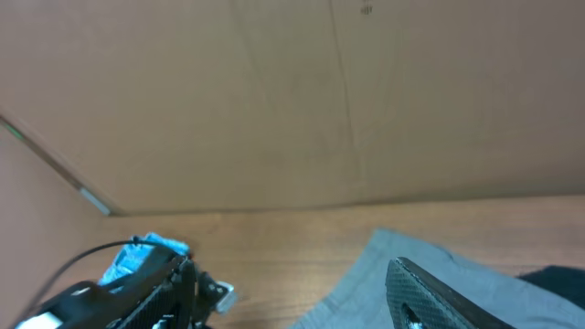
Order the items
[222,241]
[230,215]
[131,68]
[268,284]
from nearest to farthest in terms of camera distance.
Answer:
[131,68]
[268,284]
[222,241]
[230,215]

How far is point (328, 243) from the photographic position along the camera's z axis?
0.72 meters

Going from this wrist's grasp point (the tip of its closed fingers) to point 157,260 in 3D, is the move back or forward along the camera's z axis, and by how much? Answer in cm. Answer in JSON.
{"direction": "forward", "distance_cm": 29.6}

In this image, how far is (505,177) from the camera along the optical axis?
64.4 centimetres

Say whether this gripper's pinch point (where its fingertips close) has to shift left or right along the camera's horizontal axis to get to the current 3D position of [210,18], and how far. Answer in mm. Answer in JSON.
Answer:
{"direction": "left", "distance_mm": 126}

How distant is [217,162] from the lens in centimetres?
73.9

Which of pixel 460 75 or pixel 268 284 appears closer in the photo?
pixel 460 75

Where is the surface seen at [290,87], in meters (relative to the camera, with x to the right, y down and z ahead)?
(0.001, -0.139, 0.544)

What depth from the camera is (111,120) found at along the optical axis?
68.7 cm

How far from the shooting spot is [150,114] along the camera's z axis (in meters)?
0.65

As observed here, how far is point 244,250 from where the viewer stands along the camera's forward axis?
0.78 m

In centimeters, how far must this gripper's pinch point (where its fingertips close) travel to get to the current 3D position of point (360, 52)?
45.2

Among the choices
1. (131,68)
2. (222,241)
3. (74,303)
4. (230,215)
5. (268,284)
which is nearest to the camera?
(74,303)

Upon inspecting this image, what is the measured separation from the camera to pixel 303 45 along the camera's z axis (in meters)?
0.48

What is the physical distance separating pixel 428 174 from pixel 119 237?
95.2cm

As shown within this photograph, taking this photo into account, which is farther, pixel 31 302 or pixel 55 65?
pixel 31 302

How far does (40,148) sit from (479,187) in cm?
116.2

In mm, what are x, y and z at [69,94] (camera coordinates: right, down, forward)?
(-487, -152, 647)

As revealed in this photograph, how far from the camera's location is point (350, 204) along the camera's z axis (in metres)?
0.79

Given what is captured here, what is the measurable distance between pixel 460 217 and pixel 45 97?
3.230 ft

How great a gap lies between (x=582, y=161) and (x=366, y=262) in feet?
1.56

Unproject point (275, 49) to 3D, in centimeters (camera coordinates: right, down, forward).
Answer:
(-2.4, -18.9, 49.2)

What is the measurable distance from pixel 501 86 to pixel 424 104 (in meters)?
0.12

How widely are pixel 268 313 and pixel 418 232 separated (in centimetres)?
37.9

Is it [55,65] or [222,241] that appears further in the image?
[222,241]

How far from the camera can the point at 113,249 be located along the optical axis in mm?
938

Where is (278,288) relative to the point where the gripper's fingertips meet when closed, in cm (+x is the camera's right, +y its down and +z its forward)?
(-2.6, 24.9, 57.7)
